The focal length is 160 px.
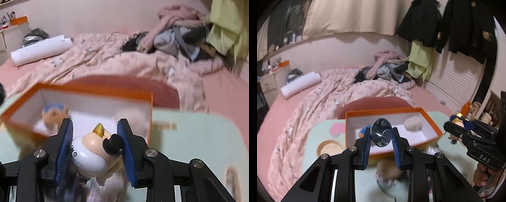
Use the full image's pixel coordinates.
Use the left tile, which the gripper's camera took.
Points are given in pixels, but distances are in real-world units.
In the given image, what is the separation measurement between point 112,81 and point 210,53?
0.75 meters

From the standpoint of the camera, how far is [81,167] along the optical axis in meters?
0.09

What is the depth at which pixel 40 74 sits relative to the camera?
2.368ft

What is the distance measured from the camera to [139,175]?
70 millimetres

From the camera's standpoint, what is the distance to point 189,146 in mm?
257

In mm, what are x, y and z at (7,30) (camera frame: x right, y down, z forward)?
(-1025, -621, 1022)

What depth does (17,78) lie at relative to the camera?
0.83 m

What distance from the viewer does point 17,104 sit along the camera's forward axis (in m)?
0.24

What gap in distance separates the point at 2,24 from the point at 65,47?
2.909ft

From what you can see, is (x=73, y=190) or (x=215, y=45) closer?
(x=73, y=190)

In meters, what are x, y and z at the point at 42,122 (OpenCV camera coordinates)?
(-0.167, 0.048, 0.295)

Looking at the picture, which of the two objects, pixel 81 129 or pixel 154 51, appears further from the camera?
pixel 154 51

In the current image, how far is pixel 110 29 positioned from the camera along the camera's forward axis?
1306 millimetres

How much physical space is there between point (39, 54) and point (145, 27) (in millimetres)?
914

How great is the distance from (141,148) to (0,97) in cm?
15.7

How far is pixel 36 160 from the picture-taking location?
0.07 m

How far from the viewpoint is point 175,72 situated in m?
0.63

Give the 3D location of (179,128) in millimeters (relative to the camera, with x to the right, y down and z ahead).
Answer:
(110, 54, 295)

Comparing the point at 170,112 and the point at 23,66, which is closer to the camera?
the point at 170,112

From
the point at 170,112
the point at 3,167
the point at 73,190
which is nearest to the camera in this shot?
the point at 3,167

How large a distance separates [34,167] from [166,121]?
28.0 centimetres

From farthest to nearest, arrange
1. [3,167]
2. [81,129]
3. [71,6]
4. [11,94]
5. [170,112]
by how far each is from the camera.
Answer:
[71,6] > [11,94] > [170,112] > [81,129] > [3,167]

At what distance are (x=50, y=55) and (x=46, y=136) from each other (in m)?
1.10
